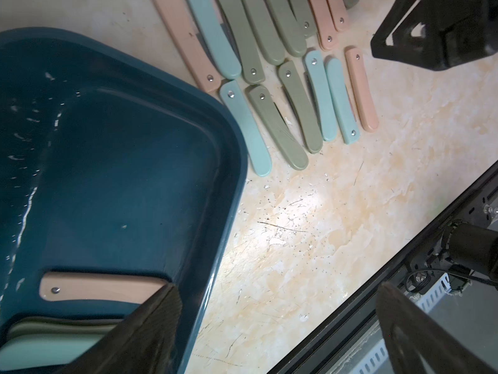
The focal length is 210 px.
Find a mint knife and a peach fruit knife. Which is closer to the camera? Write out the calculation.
Mint knife: at (47, 351), depth ≈ 15.9 cm
Peach fruit knife: at (102, 288), depth ≈ 18.5 cm
Comparison: 15.9 < 18.5
Closer: mint knife
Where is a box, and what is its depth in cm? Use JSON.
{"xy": [118, 192], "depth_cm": 18.7}
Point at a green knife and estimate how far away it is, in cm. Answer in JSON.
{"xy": [63, 324], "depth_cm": 17.6}
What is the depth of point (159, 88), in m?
0.157
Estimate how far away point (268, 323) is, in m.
0.260
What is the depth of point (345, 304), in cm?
30.4
